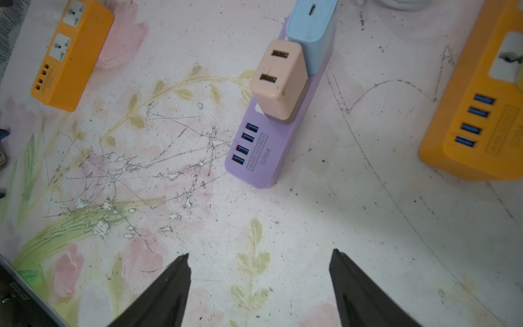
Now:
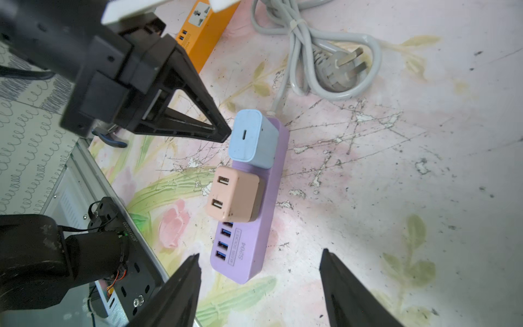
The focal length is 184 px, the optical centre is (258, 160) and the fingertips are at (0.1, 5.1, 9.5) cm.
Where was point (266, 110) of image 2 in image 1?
[143, 143]
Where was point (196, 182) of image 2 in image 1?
[86, 222]
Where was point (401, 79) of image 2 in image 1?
[239, 107]
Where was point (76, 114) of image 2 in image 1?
out of view
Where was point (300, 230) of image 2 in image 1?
[179, 249]
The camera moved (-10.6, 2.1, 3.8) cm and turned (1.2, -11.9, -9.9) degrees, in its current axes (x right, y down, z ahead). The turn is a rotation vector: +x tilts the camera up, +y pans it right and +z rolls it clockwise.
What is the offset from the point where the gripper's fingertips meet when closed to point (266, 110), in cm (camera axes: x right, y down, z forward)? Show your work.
Same point in image 1: (143, 143)
Lens distortion: small
Corrected for the turn = (143, 143) rotated by (-1.2, 11.9, 9.9) degrees = (194, 134)
Shift in x = 194 − 266 = -72 px
Pixels from centre = 194 − 258 = -64 px
Depth = (focal length × move right − pixels from centre × move ahead) / shift = (184 × (-10.6) − (-64) × 3.8) / (-72) = (-1950.4 − (-243.2)) / (-72) = -1707.2 / (-72) = 23.7 cm
Right of the camera ≈ 1.1 cm
Down from the camera ≈ -6.0 cm
From the fingertips = (right, down, depth) − fingertips = (1.1, -6.0, 23.7) − (0.1, 5.1, 9.5) = (1.0, -11.1, 14.2) cm
Between the fingers? no
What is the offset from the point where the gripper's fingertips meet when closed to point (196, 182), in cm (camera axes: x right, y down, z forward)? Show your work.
Same point in image 1: (86, 222)
Lens distortion: small
Corrected for the turn = (86, 222) rotated by (-1.2, 11.9, 9.9) degrees = (139, 193)
Shift in x = 139 − 196 = -57 px
Pixels from centre = 139 − 258 = -119 px
Depth = (focal length × move right − pixels from centre × move ahead) / shift = (184 × (-10.6) − (-119) × 3.8) / (-57) = (-1950.4 − (-452.2)) / (-57) = -1498.2 / (-57) = 26.3 cm
Right of the camera ≈ -9.0 cm
Down from the camera ≈ 2.9 cm
From the fingertips = (right, down, depth) − fingertips = (-9.0, 2.9, 26.3) − (0.1, 5.1, 9.5) = (-9.1, -2.2, 16.8) cm
Between the fingers? no
